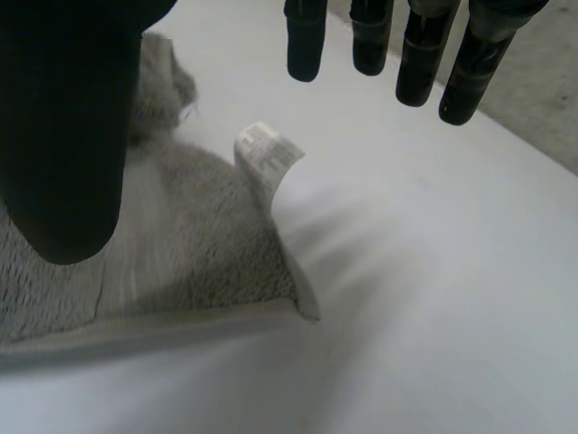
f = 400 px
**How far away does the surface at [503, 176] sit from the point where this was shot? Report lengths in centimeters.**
It's 48.5 cm away.

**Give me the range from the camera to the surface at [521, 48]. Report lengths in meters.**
0.577 m from the camera.

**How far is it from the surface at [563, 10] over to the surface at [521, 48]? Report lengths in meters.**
Straight line: 0.064 m.

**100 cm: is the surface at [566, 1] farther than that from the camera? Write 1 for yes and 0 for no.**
0

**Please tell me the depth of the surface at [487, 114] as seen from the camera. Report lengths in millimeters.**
Maybe 632 mm.

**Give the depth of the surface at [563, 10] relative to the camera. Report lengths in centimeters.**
53.2 cm.

